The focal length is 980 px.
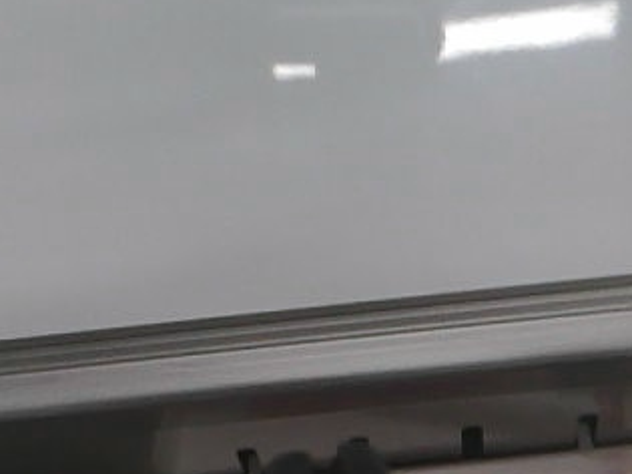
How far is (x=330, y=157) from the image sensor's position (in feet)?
0.733

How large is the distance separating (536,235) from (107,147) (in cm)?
10.0

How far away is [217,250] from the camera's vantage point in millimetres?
228

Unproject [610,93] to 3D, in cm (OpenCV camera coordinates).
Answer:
(6.5, -3.2, 21.7)

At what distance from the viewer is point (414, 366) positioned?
0.742 ft

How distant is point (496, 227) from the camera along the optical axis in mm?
224

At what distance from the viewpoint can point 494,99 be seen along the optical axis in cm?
21.9

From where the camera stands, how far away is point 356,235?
226 millimetres

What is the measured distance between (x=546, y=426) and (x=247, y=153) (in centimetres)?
17.3

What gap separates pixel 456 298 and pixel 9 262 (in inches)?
4.12

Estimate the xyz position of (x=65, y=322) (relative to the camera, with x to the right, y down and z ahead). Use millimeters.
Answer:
(-59, 20, 233)

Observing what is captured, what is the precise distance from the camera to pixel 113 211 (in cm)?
22.8

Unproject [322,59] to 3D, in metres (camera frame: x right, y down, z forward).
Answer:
(0.001, -0.039, 0.219)

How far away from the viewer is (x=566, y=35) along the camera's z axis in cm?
21.6

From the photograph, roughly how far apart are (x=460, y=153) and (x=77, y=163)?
8.7cm

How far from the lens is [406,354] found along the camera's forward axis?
0.227m

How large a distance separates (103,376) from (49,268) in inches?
1.12

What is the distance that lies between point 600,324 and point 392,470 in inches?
6.01
